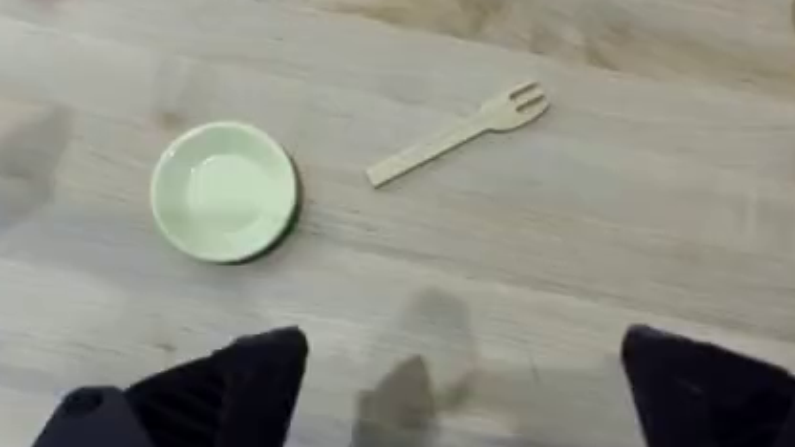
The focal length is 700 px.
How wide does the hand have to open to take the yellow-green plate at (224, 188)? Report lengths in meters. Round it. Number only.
0.08
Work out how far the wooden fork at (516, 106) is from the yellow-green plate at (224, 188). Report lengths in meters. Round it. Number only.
0.17
